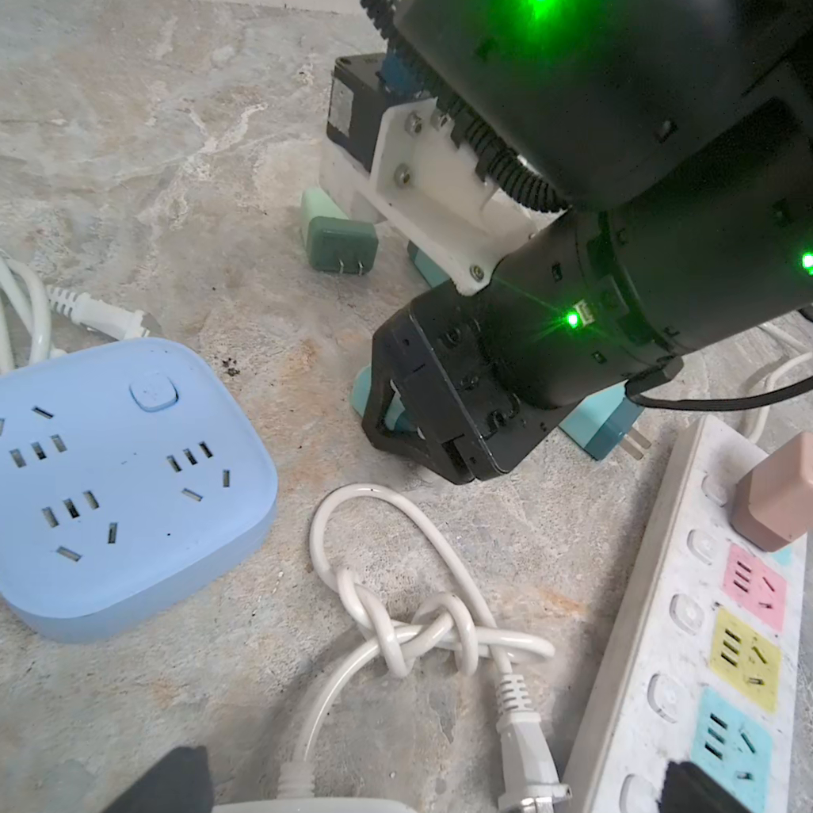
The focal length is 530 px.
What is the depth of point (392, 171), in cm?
19.7
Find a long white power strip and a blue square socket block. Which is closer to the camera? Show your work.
Long white power strip: pixel (691, 697), depth ≈ 22.1 cm
Blue square socket block: pixel (104, 469), depth ≈ 19.2 cm
Depths: 19.2 < 22.1
Answer: blue square socket block
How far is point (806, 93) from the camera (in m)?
0.10
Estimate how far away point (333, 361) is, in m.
0.30
